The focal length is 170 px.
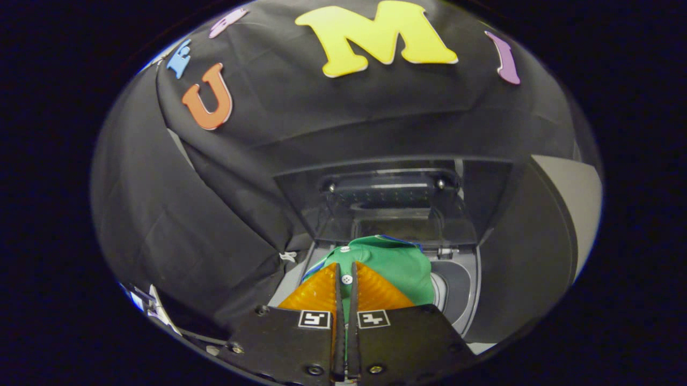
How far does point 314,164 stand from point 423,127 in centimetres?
41.1

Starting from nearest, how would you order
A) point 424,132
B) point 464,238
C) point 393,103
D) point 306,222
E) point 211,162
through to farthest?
point 464,238 → point 306,222 → point 393,103 → point 424,132 → point 211,162

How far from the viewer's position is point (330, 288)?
0.313 ft

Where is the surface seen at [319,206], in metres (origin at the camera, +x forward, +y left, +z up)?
(0.302, 0.051, -0.023)

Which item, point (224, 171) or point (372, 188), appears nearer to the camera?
point (372, 188)

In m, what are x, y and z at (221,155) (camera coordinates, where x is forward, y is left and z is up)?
(0.616, 0.581, 0.208)

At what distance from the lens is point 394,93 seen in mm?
380

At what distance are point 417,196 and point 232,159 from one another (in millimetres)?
765

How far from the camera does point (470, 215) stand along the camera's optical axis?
225 millimetres

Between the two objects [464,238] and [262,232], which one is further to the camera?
[262,232]

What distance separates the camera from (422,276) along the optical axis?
122 mm

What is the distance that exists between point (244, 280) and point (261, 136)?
46.05 inches

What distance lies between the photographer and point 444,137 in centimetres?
46.3

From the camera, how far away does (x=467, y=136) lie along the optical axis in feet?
1.442

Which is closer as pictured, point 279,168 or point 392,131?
point 392,131

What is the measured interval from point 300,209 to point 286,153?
37.2 centimetres

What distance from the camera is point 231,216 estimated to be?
81.1cm

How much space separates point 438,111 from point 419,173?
363mm

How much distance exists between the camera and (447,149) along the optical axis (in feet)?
1.626

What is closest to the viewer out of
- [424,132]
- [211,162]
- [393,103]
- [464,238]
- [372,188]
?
[372,188]

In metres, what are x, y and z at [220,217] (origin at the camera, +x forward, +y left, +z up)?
(0.761, 0.710, -0.143)

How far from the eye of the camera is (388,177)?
0.715 ft

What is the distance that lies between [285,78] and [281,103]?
10.0cm
